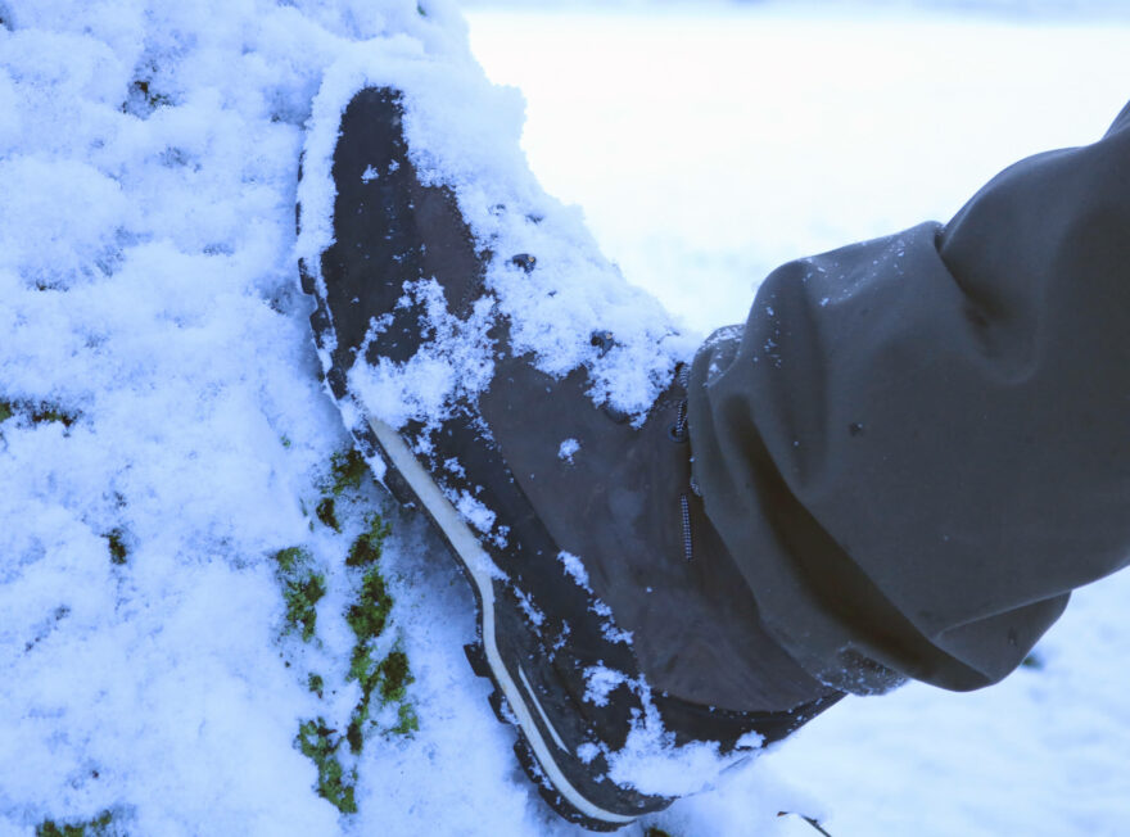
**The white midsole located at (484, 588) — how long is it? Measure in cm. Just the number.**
17.5

